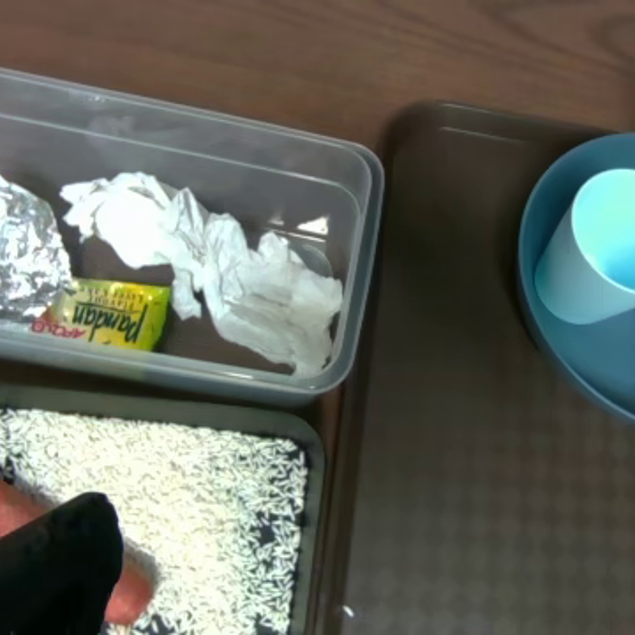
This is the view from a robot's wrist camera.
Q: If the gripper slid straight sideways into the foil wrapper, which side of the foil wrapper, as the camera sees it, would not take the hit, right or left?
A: left
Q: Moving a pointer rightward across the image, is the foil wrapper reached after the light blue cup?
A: no
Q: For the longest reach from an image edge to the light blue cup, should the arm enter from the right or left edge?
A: left
